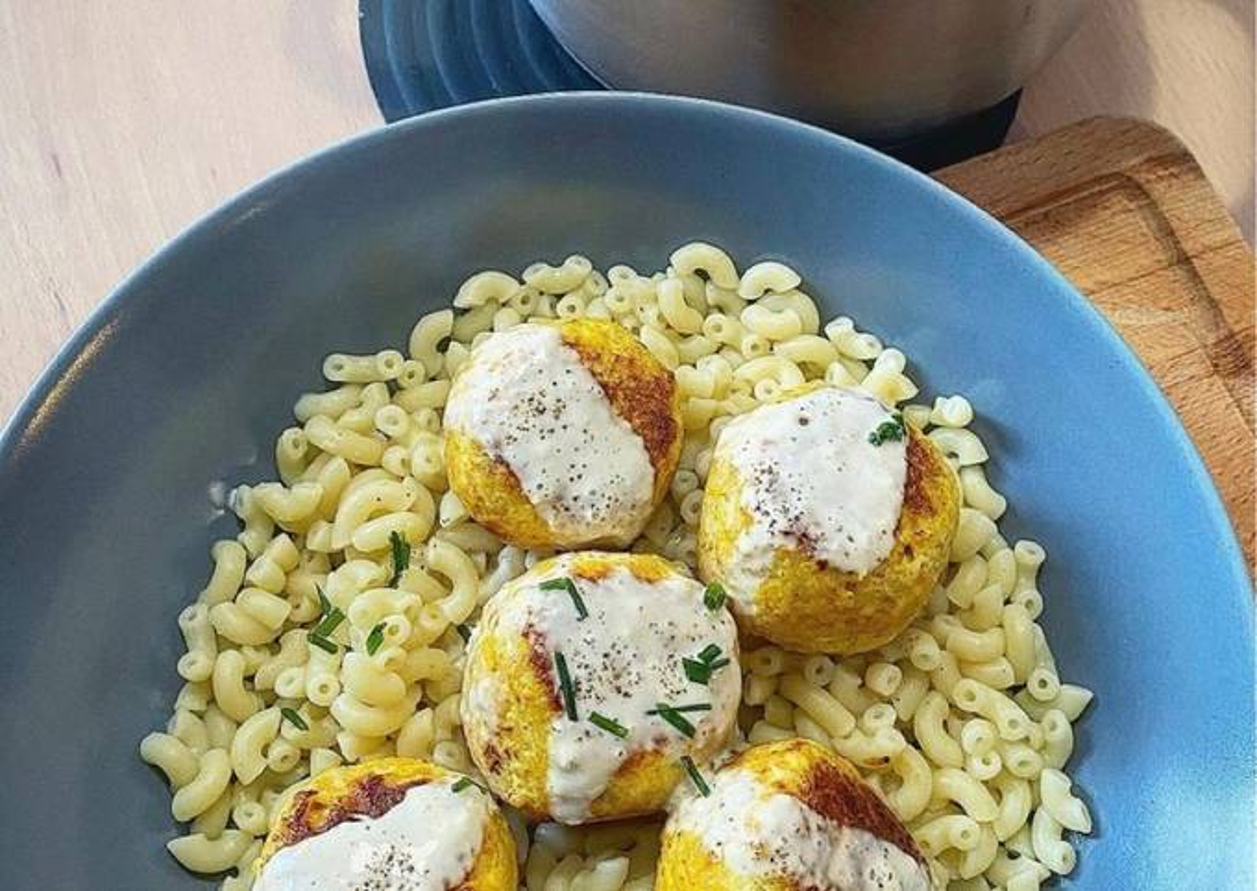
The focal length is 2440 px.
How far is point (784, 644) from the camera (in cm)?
47.2
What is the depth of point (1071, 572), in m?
0.498
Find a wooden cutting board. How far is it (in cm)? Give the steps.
Position in the image: (1145, 270)
Endpoints: (1052, 134), (1256, 548)
Apparent size = sqrt((1256 - 1052)**2 + (548 - 134)**2) = 462 px
Physical size ~ 10.2 cm
Distance from the camera = focal length * physical size / apparent size = 2440 * 10.2 / 462 = 53.9 cm
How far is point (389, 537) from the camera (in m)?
0.489
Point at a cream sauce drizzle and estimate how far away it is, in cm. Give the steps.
Position in the image: (622, 671)
Endpoints: (573, 555), (649, 749)
Apparent size = sqrt((649 - 573)**2 + (749 - 555)**2) = 208 px
Physical size ~ 3.8 cm
Distance from the camera = focal length * physical size / apparent size = 2440 * 3.8 / 208 = 44.6 cm
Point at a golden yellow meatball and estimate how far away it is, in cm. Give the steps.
Position in the image: (597, 684)
Endpoints: (483, 773), (716, 599)
Apparent size = sqrt((716 - 483)**2 + (773 - 599)**2) = 291 px
Physical size ~ 5.3 cm
Distance from the camera = focal length * physical size / apparent size = 2440 * 5.3 / 291 = 44.4 cm
